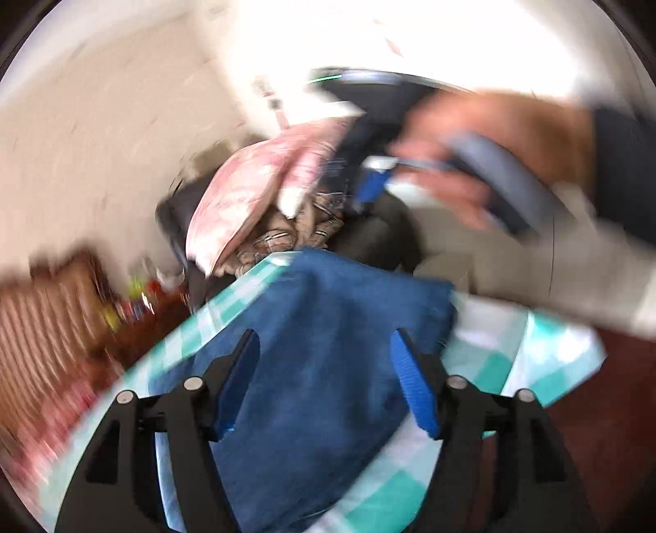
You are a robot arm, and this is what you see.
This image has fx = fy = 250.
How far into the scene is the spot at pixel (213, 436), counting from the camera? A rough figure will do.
2 in
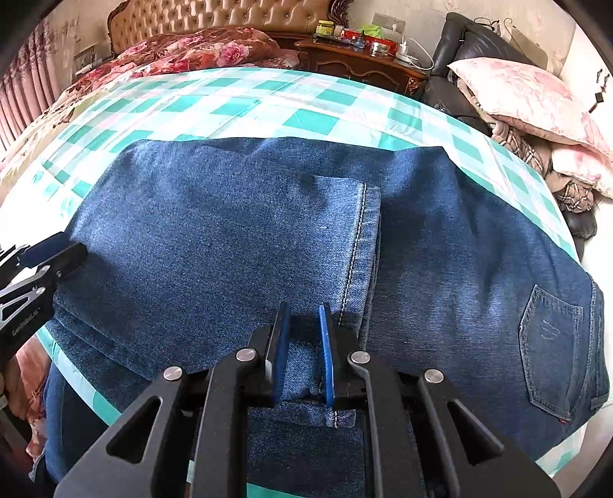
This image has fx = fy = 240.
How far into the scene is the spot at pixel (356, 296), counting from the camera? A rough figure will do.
5 in
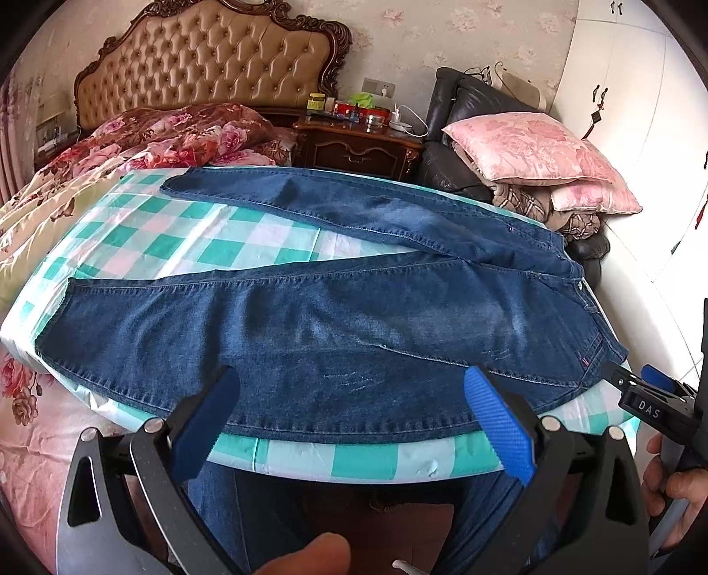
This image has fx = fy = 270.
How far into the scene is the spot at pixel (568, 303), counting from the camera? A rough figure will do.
14 in
